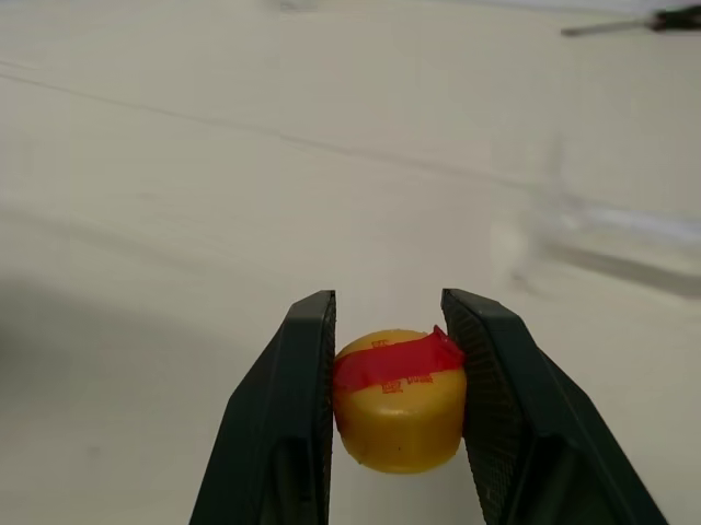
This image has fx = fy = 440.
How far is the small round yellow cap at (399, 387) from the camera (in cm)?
7.6
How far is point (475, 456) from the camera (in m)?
0.08
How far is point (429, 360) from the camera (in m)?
0.08
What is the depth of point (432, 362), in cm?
7.7
